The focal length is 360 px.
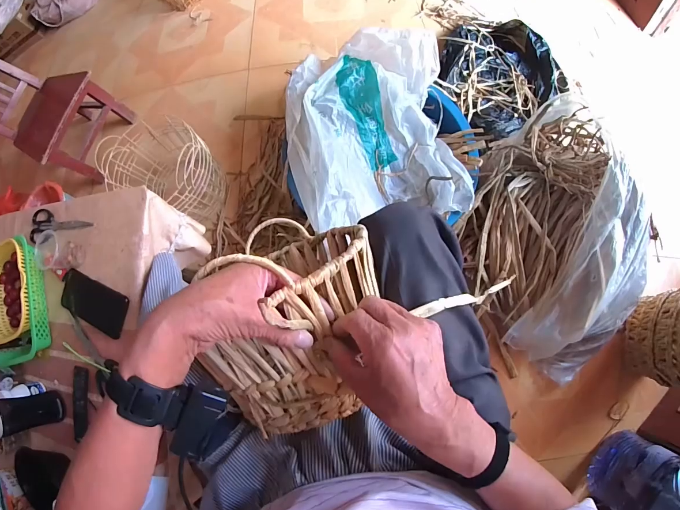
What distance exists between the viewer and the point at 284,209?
2.956 feet

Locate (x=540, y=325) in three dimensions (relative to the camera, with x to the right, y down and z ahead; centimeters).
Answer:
(47.8, 14.9, 72.0)

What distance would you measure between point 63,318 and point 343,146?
25.75 inches

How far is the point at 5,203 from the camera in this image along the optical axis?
2.565 ft

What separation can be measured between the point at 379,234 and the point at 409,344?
18.4 cm

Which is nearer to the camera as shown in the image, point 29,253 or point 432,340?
point 432,340

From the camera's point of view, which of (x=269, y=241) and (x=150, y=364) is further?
(x=269, y=241)

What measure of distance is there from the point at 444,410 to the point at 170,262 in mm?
456

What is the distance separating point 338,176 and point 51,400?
698 mm

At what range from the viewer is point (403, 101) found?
2.433ft

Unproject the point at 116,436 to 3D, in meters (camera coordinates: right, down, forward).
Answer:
(-0.165, 0.139, 0.203)

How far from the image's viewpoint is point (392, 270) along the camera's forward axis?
0.42 meters

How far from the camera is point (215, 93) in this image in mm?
1007

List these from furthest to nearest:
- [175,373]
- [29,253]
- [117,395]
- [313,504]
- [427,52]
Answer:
[427,52], [29,253], [313,504], [175,373], [117,395]

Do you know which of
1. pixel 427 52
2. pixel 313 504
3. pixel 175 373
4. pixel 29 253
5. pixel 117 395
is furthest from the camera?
pixel 427 52

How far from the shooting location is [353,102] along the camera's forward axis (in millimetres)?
747

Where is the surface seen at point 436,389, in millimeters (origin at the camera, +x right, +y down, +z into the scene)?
(87, 112, 282)

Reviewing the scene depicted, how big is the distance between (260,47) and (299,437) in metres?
1.15

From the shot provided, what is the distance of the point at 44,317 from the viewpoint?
0.48 m

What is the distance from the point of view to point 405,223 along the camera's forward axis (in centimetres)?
43.8

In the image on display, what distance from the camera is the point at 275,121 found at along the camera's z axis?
3.207 ft

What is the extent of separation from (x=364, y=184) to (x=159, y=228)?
43.2 cm

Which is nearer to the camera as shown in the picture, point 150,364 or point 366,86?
point 150,364
